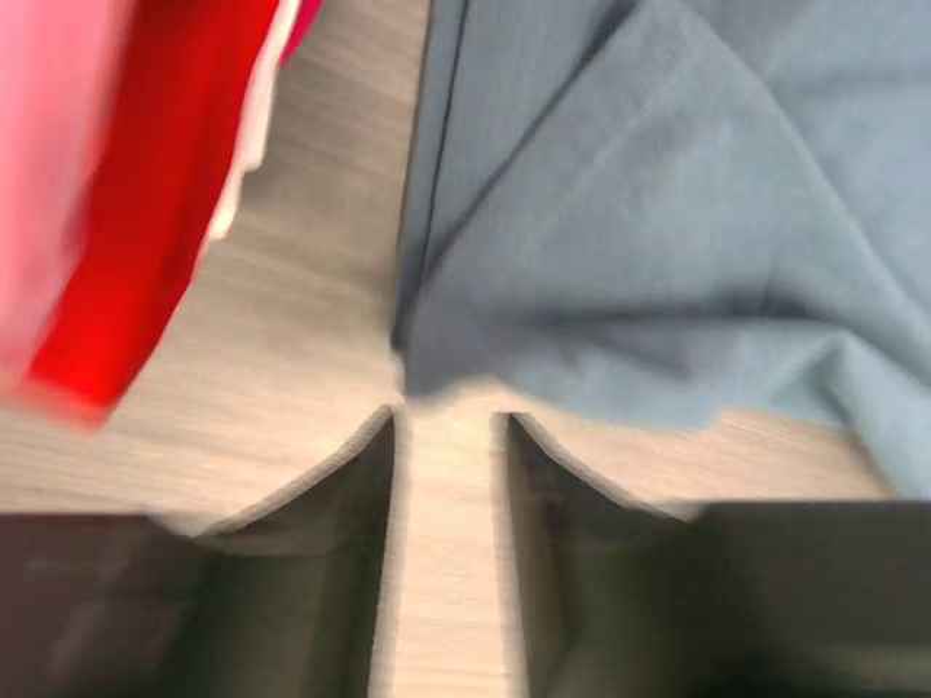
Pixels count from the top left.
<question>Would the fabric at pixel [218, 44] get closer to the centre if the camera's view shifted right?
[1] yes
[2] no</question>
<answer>[2] no</answer>
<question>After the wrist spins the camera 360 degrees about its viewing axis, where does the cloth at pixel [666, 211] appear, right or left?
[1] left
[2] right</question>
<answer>[2] right</answer>
